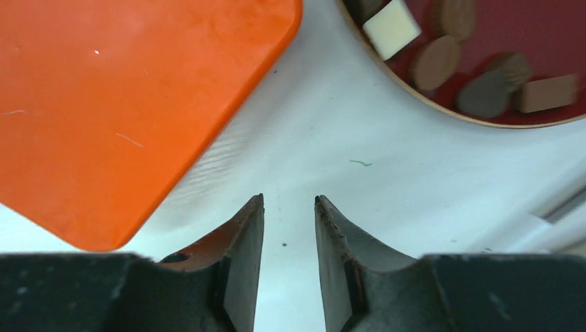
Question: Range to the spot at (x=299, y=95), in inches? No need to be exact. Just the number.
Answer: 8

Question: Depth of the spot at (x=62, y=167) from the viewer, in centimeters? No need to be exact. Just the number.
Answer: 15

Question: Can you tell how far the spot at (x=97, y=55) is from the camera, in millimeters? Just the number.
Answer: 136

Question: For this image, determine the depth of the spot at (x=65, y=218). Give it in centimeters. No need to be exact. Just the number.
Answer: 16

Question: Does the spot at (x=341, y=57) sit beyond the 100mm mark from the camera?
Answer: yes

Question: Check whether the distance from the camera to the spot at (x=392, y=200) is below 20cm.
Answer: no

